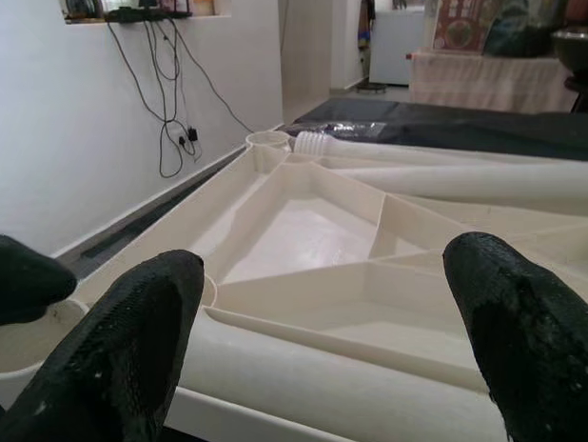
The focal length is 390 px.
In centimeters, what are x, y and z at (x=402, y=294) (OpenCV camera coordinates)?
(6.9, 4.7, 25.0)

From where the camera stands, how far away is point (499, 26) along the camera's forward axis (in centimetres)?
125.4

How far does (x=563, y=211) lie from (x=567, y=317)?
1.055ft

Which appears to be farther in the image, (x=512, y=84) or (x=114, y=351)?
(x=512, y=84)

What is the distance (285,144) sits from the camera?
1.533 feet

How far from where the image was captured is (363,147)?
42.9cm

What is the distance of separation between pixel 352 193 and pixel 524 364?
0.305m

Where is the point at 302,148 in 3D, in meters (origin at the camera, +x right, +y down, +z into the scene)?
(0.008, -0.079, 0.434)

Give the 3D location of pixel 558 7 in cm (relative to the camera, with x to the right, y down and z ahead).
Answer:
(78.9, -63.9, 117.9)

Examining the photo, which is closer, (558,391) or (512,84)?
(558,391)

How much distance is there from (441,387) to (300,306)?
0.321 ft

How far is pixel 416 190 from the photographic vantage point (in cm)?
36.6

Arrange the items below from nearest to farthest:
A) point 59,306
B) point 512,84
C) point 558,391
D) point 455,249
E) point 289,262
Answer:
point 558,391 → point 455,249 → point 59,306 → point 289,262 → point 512,84

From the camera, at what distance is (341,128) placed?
59.0 centimetres

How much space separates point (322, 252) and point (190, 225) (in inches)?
4.44

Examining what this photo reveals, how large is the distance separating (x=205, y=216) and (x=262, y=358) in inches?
7.51

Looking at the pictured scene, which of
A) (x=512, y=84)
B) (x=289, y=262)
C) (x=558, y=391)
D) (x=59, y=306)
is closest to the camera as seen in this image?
(x=558, y=391)

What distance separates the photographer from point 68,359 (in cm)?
5.9

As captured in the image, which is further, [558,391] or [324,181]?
[324,181]

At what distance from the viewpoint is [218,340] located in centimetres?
18.9

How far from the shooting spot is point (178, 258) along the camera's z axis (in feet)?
0.303

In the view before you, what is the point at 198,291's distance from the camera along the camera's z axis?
0.320ft
